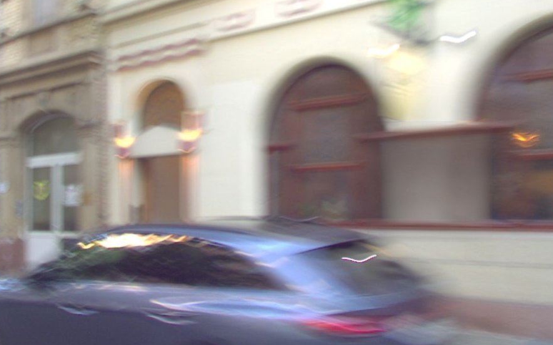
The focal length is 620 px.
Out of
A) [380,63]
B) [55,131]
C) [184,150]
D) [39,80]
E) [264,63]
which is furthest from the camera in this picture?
[55,131]

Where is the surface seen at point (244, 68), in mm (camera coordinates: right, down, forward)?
(-511, -1514, 9479)

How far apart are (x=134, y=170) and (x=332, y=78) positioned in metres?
3.77

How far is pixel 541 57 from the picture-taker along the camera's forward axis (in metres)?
7.58

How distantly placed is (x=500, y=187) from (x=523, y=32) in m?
1.73

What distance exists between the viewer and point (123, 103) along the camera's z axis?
10976 mm

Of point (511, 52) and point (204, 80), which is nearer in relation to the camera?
point (511, 52)

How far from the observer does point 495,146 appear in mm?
7800

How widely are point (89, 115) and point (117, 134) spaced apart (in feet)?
2.60

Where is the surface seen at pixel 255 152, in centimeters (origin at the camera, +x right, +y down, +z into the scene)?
(-33, -29, 940)

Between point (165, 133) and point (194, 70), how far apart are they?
1116 mm

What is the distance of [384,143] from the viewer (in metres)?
8.53

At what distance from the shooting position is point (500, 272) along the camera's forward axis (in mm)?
7363

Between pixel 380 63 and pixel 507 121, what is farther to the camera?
pixel 380 63

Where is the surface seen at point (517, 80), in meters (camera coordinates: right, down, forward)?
(2.73, -1.03, 7.69)

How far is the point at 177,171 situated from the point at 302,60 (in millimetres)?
4170

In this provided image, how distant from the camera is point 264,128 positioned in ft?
31.2

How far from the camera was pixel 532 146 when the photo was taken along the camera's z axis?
760 centimetres

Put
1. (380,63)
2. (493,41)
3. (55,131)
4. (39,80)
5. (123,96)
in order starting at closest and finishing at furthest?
1. (493,41)
2. (380,63)
3. (123,96)
4. (39,80)
5. (55,131)

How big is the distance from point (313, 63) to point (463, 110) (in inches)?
85.1

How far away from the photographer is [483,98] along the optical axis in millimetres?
7861

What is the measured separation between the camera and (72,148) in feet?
39.5

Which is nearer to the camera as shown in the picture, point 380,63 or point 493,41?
point 493,41
